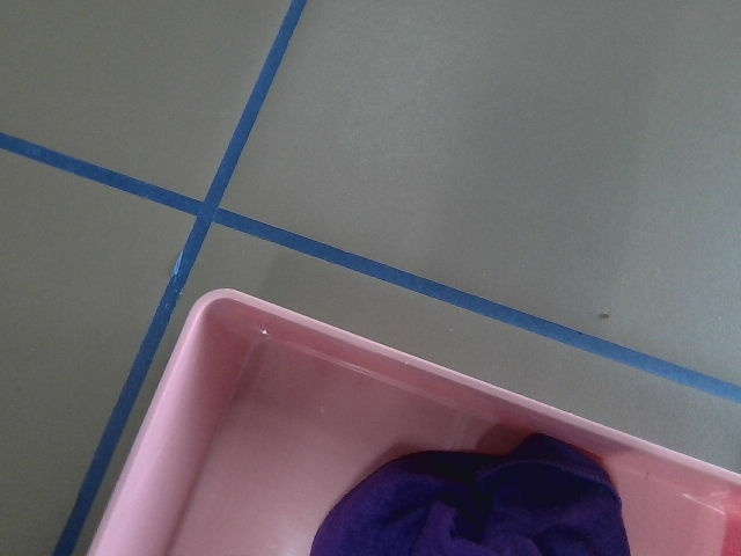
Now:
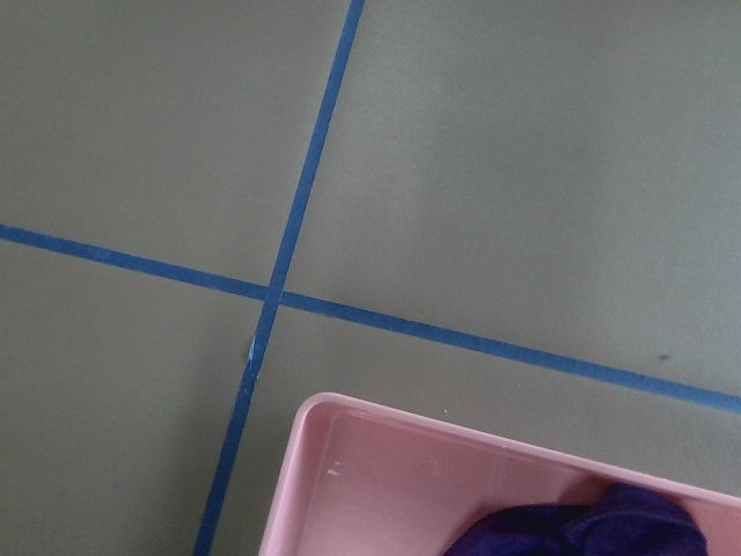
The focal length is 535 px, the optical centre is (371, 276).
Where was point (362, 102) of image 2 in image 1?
[326, 24]
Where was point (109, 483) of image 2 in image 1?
[11, 385]
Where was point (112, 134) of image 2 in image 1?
[58, 28]
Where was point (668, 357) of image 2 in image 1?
[608, 317]
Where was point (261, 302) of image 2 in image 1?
[193, 217]
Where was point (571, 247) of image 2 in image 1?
[523, 195]
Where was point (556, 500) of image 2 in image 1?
[473, 448]
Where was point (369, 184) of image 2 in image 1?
[322, 109]
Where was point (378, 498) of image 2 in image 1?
[290, 427]
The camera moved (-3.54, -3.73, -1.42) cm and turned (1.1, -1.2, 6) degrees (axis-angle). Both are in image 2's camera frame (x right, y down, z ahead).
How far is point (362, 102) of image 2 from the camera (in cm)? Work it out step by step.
In image 1: (326, 24)
Lens distortion: small
Corrected for the turn = (326, 24) rotated by (-1.1, 1.2, -6) degrees = (312, 42)
Disparity in y = 42 - 102 = -60 px
Pixels from centre = 42 - 276 = -234 px
Depth = (focal length × move down - pixels from centre × move ahead) / disparity = (535 × (-3.73) - (-234) × (-1.42)) / (-60) = (-1995.55 - 332.28) / (-60) = -2327.83 / (-60) = 38.8 cm
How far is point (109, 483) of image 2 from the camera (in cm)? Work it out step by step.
In image 1: (11, 385)
Lens distortion: small
Corrected for the turn = (11, 385) rotated by (-1.1, 1.2, -6) degrees = (39, 430)
Disparity in x = 39 - 109 = -70 px
Pixels from centre = 39 - 371 = -332 px
Depth = (focal length × move right - pixels from centre × move ahead) / disparity = (535 × (-3.54) - (-332) × (-1.42)) / (-70) = (-1893.9 - 471.44) / (-70) = -2365.34 / (-70) = 33.8 cm
